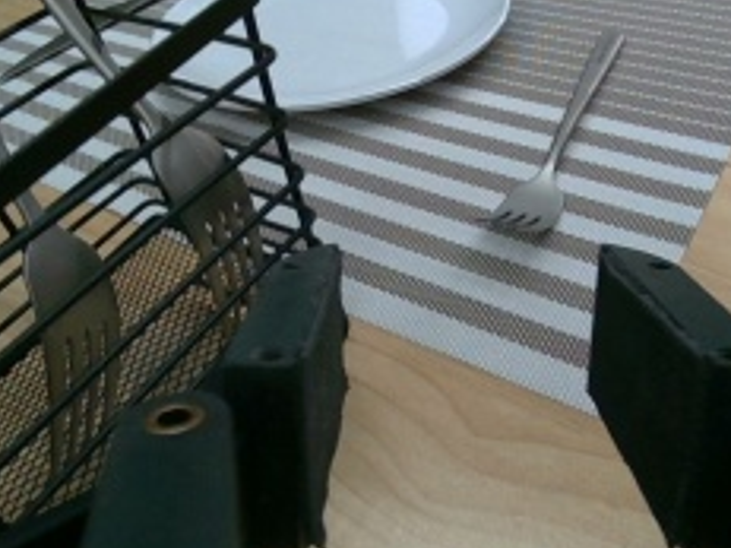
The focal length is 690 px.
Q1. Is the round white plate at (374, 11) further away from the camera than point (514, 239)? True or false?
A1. true

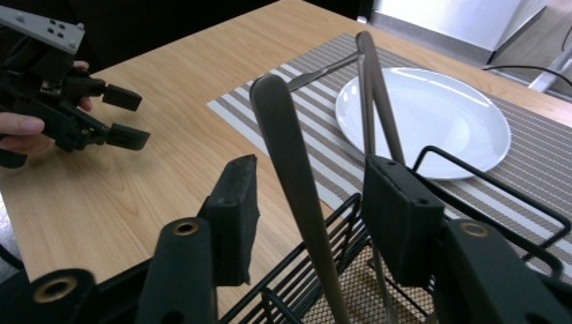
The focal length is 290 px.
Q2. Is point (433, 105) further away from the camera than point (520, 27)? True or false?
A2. false

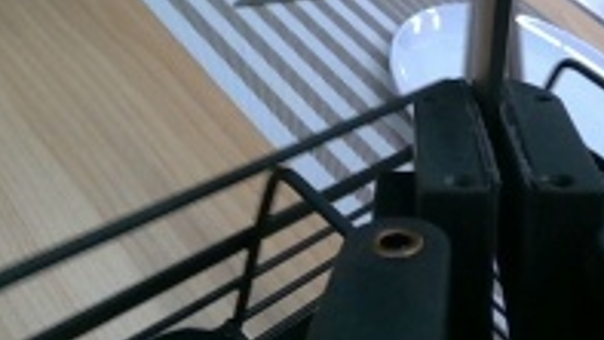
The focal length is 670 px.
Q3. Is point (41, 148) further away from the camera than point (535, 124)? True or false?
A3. true

